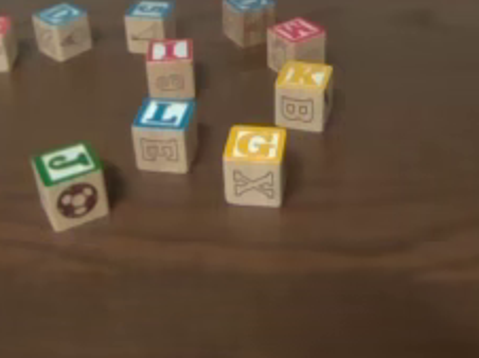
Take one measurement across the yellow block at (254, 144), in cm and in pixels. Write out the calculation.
Physical span ≈ 2.9 cm
Edges: (227, 144), (285, 144)
Span in pixels = 285 - 227 = 58 px
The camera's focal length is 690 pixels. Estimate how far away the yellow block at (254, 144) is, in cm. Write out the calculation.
Distance from the camera = focal length * physical span / span in pixels = 690 * 2.9 / 58 = 34.5 cm
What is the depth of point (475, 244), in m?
0.330
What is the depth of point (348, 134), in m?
0.411
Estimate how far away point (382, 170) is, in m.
0.382
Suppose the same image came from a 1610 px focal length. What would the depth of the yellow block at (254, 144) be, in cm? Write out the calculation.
Distance from the camera = focal length * physical span / span in pixels = 1610 * 2.9 / 58 = 80.5 cm
